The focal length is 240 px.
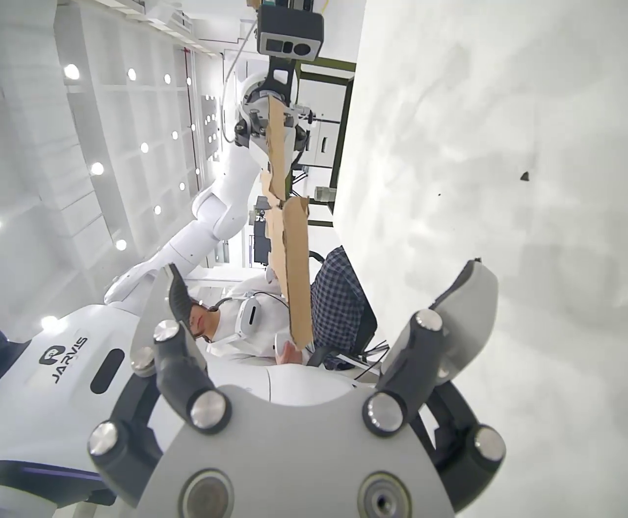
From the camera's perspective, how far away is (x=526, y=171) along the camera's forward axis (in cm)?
17.3

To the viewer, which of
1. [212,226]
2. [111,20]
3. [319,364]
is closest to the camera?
[212,226]

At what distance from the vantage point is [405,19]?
0.339m

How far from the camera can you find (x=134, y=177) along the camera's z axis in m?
4.711

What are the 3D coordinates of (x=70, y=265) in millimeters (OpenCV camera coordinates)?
(-3926, 328, 3641)

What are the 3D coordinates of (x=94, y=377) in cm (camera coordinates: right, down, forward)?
(-30.4, 19.0, 30.8)

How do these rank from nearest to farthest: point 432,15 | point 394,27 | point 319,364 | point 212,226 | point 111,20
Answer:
point 432,15 < point 394,27 < point 212,226 < point 319,364 < point 111,20

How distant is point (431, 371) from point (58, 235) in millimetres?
5240

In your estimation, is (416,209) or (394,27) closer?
(416,209)

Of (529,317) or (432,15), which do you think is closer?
(529,317)

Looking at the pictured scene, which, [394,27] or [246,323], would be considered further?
[246,323]

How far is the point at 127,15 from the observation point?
376.4 centimetres

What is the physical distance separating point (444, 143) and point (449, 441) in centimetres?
29.8

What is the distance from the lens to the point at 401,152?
36.6 cm

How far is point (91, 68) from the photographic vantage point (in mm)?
3422

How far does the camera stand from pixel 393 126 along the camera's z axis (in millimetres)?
388

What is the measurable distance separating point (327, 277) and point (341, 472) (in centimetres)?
80.7

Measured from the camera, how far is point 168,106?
541.9cm

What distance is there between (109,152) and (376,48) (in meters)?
5.349

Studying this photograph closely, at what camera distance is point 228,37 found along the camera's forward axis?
16.568ft

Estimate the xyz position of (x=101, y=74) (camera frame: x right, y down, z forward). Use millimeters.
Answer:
(-3486, -2916, 3627)

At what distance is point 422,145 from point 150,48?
6836mm

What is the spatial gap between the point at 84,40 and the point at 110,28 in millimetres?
708
